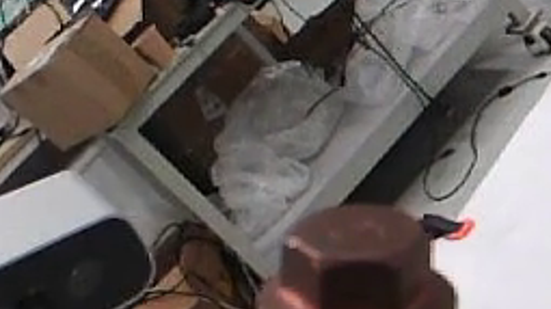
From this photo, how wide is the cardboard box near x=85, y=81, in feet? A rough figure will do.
1 ft
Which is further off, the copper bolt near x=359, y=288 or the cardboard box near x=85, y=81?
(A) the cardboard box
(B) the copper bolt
(A) the cardboard box
